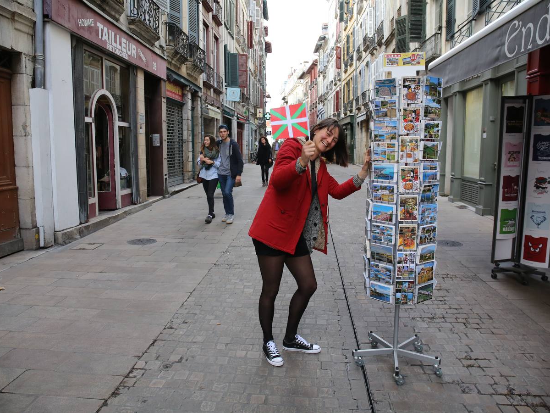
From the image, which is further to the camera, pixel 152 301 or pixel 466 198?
pixel 466 198

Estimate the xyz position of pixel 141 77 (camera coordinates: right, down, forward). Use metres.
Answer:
(-3.38, -3.26, 11.44)

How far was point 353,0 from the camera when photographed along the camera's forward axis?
34.3 meters

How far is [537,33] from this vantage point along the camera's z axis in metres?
4.71

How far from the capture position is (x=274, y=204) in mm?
3192

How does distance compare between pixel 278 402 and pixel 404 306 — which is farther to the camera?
pixel 404 306

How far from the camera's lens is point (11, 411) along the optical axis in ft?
8.94

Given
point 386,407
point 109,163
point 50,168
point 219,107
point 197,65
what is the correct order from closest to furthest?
point 386,407 < point 50,168 < point 109,163 < point 197,65 < point 219,107

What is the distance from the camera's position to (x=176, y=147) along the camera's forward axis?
15946mm

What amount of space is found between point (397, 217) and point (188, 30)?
14.8m

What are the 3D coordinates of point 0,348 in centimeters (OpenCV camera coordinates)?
(-217, 112, 357)

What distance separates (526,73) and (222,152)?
19.6ft

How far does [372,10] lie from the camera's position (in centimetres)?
2688

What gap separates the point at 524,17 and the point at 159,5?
421 inches

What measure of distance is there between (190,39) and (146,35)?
484cm

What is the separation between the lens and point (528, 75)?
850 centimetres

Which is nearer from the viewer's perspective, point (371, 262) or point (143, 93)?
point (371, 262)

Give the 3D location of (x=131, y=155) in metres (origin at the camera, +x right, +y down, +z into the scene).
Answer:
(-3.49, -1.24, 11.02)

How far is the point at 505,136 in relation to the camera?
551 cm

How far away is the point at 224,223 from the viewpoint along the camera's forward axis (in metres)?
9.24

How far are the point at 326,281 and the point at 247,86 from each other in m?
32.4

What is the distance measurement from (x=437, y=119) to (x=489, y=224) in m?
7.11

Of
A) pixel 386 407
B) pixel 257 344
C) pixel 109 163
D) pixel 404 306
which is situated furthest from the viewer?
pixel 109 163
